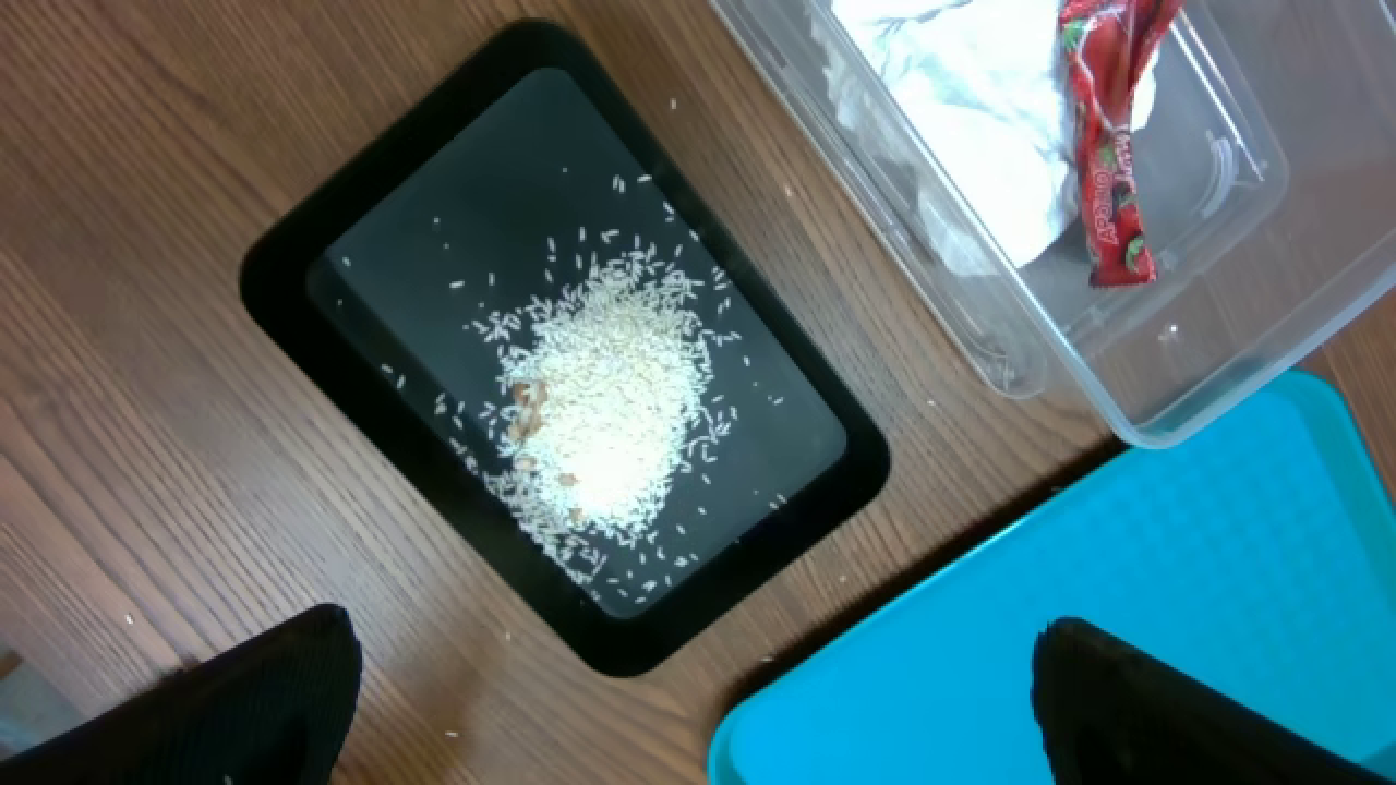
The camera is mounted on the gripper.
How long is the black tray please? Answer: 0.295 m.
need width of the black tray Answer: 0.208 m.
